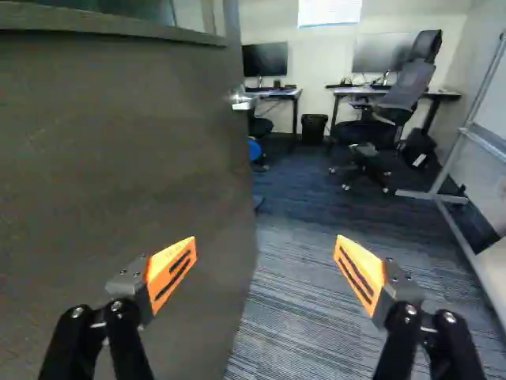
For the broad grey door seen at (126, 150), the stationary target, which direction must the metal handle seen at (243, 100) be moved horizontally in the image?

left

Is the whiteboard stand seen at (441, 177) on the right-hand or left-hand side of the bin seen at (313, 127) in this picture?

right

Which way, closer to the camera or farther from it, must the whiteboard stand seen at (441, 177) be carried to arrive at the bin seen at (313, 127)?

farther

